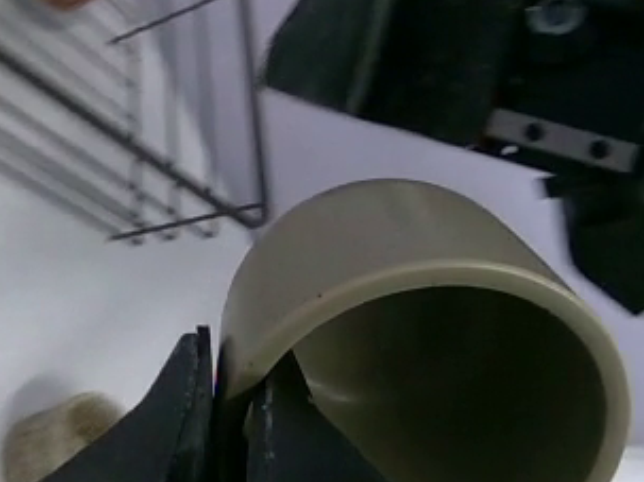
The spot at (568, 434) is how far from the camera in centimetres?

14.3 centimetres.

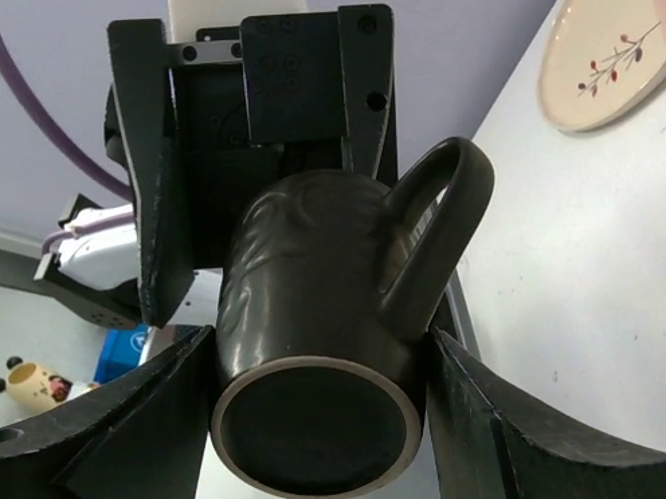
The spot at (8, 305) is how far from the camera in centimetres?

269.3 centimetres.

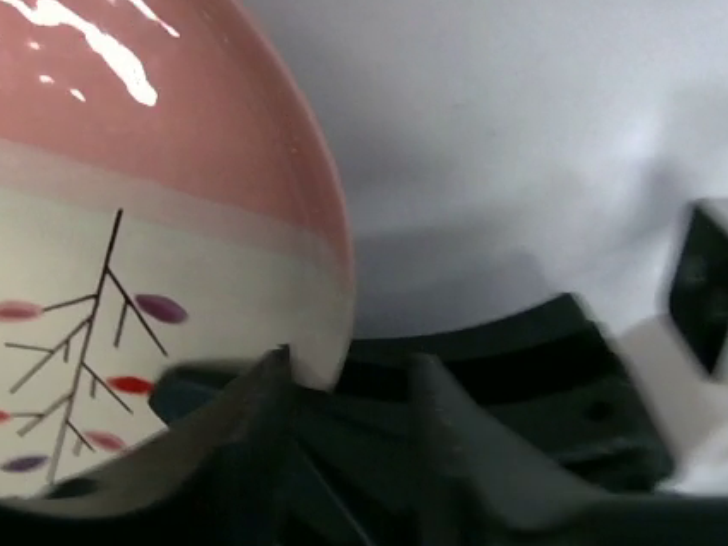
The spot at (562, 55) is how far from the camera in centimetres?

19.0 centimetres.

